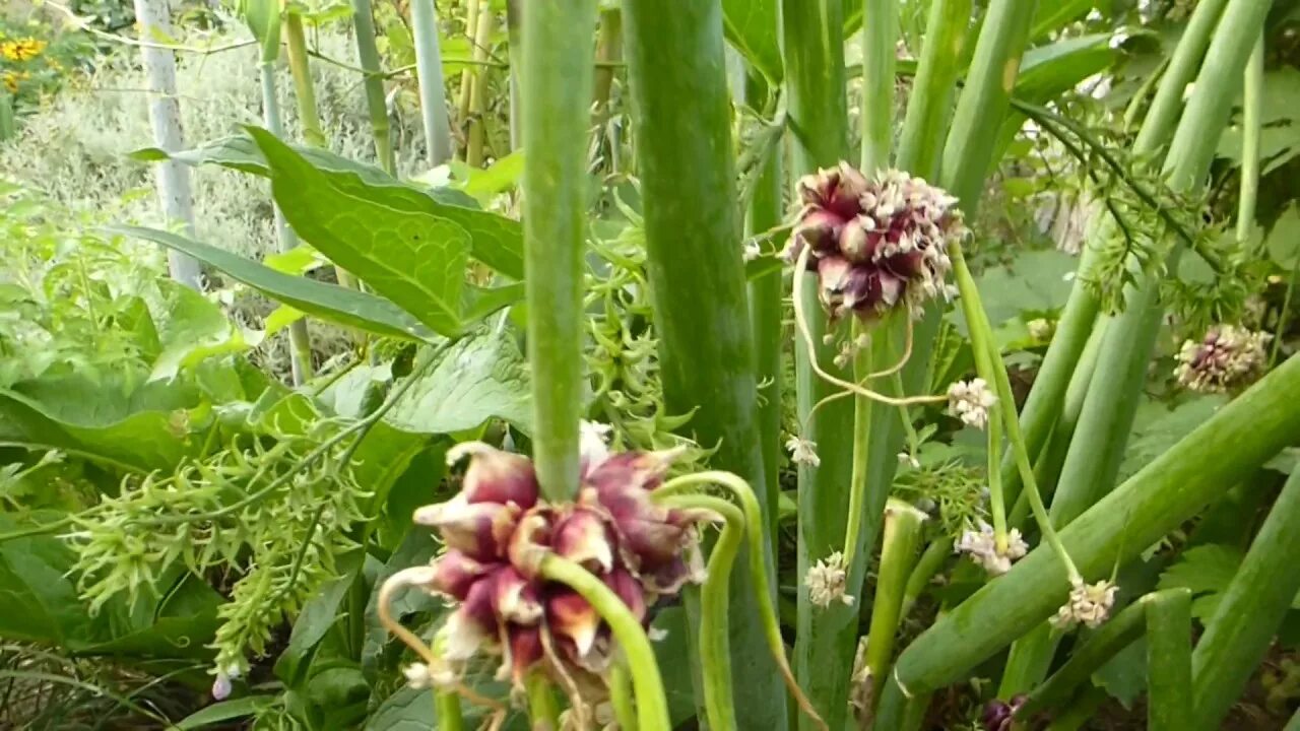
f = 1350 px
Report the longest visible dimension of the small white flower cluster seen at (1222, 359). Give it in cm.
roughly 3.9 cm
Work out how far the small white flower cluster seen at (1222, 359) is from the large broad leaf seen at (375, 190). Give it in cm.
roughly 33.8 cm
